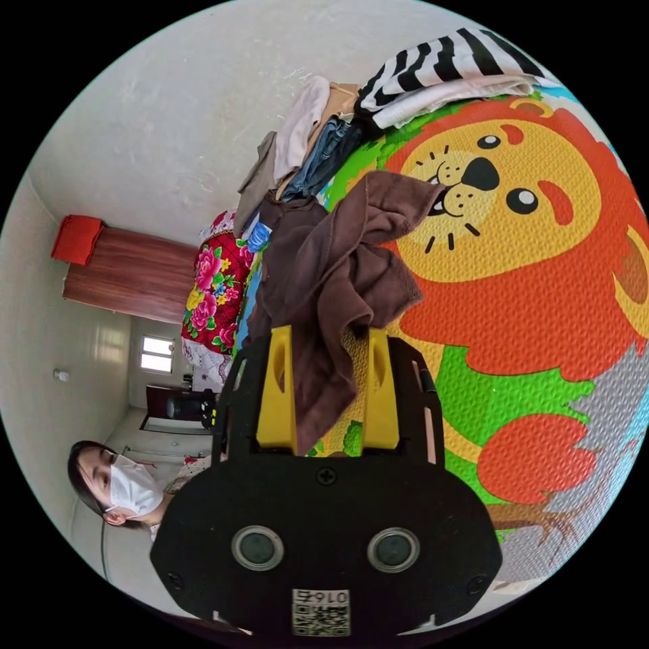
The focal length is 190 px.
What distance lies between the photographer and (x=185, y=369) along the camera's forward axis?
4.256 m

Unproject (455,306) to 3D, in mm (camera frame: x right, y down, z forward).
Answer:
(121, -21, 151)

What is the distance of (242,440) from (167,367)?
584.8 centimetres

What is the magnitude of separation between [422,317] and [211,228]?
1444 mm

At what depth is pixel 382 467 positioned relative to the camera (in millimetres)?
46

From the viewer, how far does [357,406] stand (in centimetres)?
22.9

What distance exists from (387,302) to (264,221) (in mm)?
702

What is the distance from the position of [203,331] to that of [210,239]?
61.4cm

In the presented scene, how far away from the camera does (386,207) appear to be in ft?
0.733

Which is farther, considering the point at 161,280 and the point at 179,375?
the point at 179,375

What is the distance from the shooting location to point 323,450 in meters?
0.268

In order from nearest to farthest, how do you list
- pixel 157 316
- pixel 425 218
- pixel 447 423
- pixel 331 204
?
pixel 447 423 < pixel 425 218 < pixel 331 204 < pixel 157 316

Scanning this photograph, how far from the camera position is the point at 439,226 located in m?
0.174

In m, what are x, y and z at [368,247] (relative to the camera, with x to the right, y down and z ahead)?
(0.059, -0.111, 0.241)

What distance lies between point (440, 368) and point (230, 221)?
1.330 meters

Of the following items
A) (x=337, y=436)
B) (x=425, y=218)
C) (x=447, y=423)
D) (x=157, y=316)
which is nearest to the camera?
(x=447, y=423)

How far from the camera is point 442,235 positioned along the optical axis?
0.170 meters

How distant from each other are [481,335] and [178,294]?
2.070 m

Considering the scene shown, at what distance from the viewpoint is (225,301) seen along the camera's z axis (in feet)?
3.242

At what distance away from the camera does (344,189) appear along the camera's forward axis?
369 mm

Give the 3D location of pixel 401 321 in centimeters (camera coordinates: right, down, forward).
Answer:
(8.4, -0.9, 19.9)

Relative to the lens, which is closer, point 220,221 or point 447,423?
point 447,423

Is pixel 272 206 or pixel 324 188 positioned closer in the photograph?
pixel 324 188
